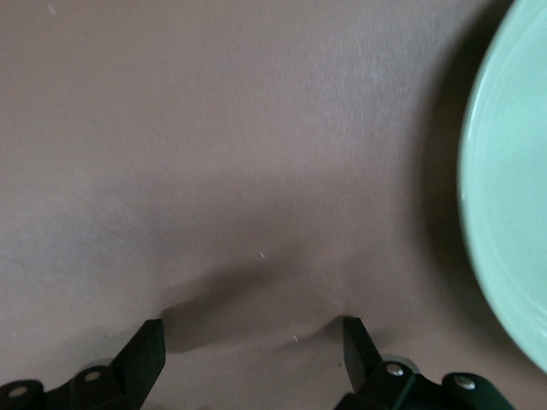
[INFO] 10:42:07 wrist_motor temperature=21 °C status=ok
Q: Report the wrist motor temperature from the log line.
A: 21 °C
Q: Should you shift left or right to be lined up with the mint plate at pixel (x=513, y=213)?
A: right
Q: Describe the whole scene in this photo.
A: A smooth, brownish-grey surface fills most of the view, with soft shadows and a few tiny pale specks on it. Part of a round, pale green dish shows at the right edge. Two black gripper fingers with metal screws reach in from the bottom.
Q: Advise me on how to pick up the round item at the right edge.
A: Move the gripper over its rim, grip it gently and keep it level while lifting.
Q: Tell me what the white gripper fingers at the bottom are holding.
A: The fingers are black, and they're holding nothing.
